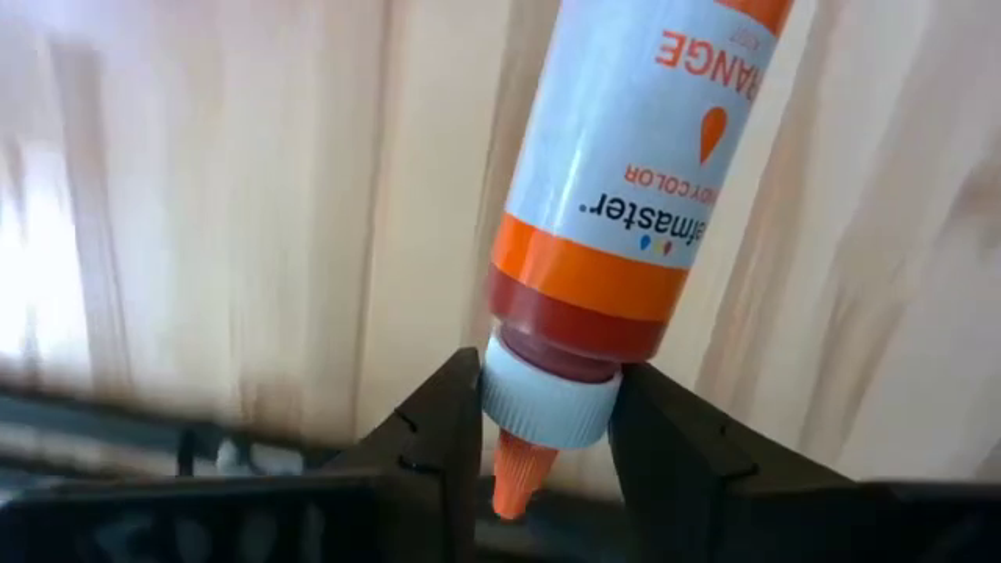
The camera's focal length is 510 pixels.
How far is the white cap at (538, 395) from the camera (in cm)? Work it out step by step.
Real size ≈ 2.4 cm
Opposite edges: (482, 377), (608, 418)
Apparent size = √((608 − 482)² + (418 − 377)²) = 133 px
Depth = focal length × real size ÷ apparent size = 510 × 2.4 ÷ 133 = 9.2 cm
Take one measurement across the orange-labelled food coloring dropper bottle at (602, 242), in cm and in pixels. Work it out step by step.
Real size ≈ 3.4 cm
Opposite edges: (505, 206), (685, 273)
Apparent size = √((685 − 505)² + (273 − 206)²) = 192 px
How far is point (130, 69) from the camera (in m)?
0.244
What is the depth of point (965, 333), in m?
0.255
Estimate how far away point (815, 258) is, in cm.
24.8
